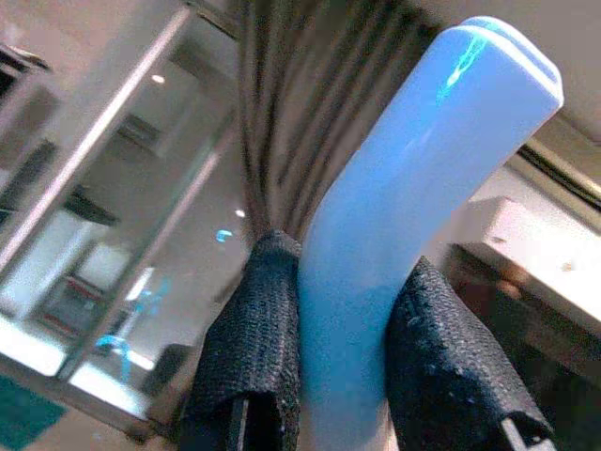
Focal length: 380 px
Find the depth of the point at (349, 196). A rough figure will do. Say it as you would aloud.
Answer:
Seven centimetres
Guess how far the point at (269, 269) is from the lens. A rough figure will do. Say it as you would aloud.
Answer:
Seven centimetres
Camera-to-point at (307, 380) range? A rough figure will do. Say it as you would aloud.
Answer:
Seven centimetres
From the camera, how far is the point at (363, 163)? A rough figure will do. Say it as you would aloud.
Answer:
Seven centimetres
